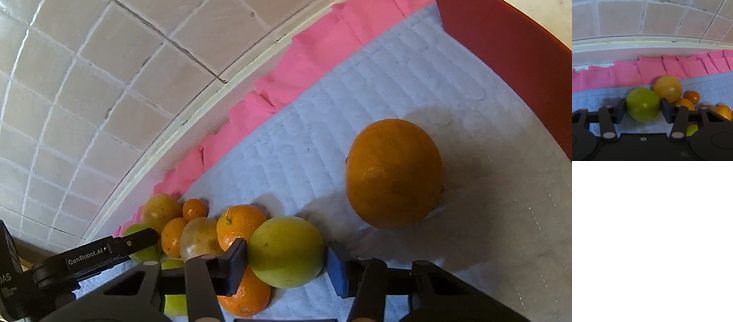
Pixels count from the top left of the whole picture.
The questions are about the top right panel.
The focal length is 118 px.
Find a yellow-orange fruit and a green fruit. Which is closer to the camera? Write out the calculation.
Yellow-orange fruit: at (667, 89), depth ≈ 16.0 cm
Green fruit: at (643, 105), depth ≈ 12.6 cm
Compare the depths: 12.6 < 16.0
Answer: green fruit
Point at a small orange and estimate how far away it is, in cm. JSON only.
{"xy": [693, 98], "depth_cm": 17.7}
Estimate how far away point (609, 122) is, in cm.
7.4
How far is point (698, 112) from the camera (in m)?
0.091
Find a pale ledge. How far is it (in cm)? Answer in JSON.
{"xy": [611, 47], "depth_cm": 20.2}
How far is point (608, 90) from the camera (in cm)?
16.5
